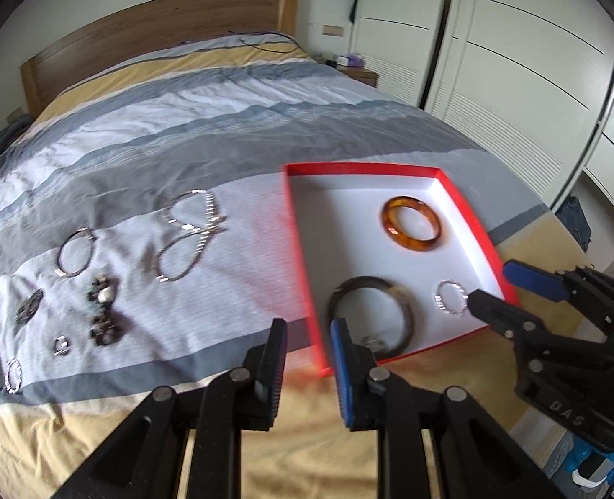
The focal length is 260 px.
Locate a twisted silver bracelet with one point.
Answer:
(451,297)

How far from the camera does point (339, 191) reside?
0.970ft

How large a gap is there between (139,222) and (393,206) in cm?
29.7

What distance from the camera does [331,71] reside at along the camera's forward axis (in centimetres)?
85.3

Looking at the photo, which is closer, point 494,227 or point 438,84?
point 494,227

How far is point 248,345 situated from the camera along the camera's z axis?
182 mm

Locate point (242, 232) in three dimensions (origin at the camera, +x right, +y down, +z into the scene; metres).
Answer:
(-0.064, -0.017, 0.249)

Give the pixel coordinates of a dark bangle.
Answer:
(371, 314)

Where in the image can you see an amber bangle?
(411, 225)

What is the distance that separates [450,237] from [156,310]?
320 millimetres

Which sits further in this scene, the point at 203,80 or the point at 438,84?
the point at 438,84

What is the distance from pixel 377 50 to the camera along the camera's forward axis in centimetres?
131.5

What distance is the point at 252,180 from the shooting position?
29.9 cm

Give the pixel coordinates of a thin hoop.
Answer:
(74, 253)

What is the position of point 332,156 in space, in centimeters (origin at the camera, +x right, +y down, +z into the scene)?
(3.5, -12.9, 34.1)

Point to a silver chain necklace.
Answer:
(191,238)

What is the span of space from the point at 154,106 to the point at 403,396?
2.449 ft

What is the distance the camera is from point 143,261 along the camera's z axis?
0.219 meters

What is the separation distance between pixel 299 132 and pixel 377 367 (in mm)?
393

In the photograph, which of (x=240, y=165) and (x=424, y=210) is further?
(x=240, y=165)

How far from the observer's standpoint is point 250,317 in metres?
0.196

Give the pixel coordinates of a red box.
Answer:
(300,245)

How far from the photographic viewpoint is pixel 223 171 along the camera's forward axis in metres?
0.310
